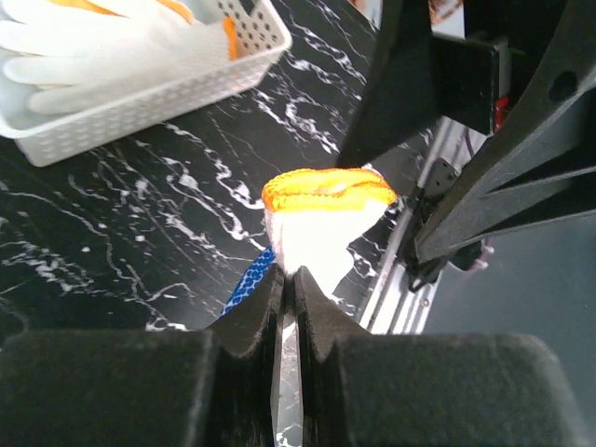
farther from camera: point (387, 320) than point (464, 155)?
no
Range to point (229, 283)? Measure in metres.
0.39
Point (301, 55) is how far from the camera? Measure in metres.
0.51
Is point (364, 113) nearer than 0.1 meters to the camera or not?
no
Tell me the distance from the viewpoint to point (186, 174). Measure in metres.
0.40
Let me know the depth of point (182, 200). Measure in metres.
0.39
